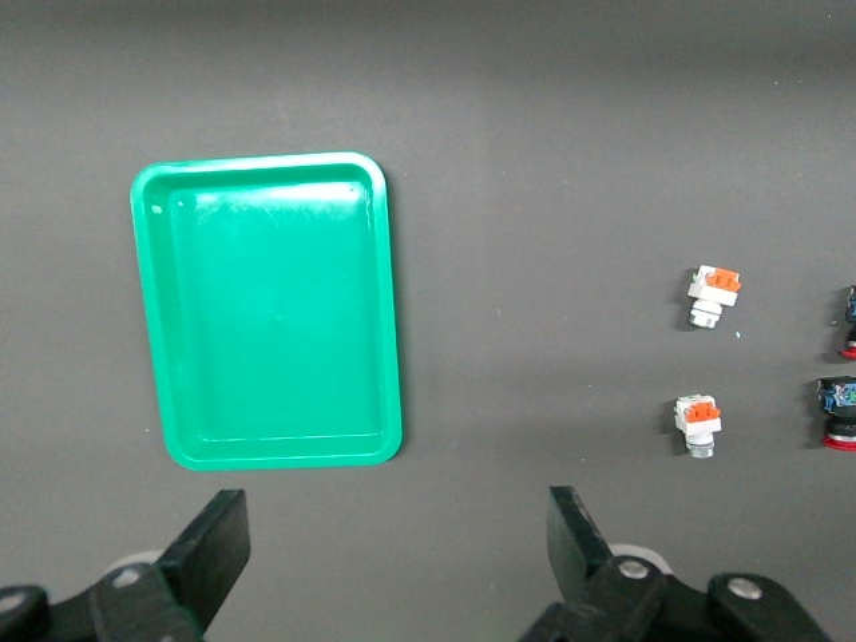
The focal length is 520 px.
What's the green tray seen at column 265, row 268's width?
The green tray seen at column 265, row 268: about 0.26 m.
